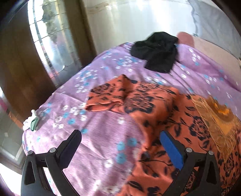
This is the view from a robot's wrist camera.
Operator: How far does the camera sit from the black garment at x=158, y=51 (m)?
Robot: About 0.351 meters.
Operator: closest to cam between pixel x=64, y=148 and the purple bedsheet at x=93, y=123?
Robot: Pixel x=64, y=148.
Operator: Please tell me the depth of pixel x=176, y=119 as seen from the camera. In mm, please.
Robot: About 191 millimeters.
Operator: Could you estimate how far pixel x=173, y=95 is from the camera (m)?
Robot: About 0.195 meters.
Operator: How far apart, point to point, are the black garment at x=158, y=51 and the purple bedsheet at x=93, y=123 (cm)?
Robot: About 40.0 centimeters.
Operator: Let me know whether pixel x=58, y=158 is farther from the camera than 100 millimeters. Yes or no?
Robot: No.
